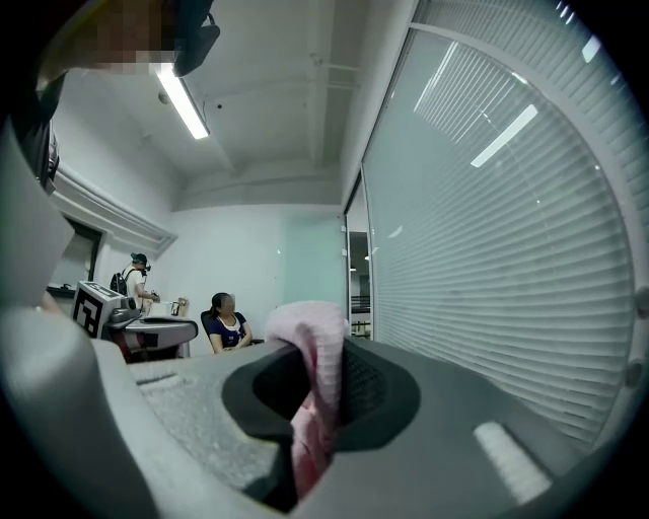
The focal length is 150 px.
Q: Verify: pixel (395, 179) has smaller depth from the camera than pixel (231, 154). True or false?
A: True.
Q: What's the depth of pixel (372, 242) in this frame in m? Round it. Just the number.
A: 1.1
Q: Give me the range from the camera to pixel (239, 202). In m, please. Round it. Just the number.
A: 2.3
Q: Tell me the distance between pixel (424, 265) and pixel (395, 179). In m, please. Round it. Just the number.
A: 0.5
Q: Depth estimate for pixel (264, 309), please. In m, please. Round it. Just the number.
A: 1.9
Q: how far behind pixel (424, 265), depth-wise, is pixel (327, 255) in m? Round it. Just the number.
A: 1.5
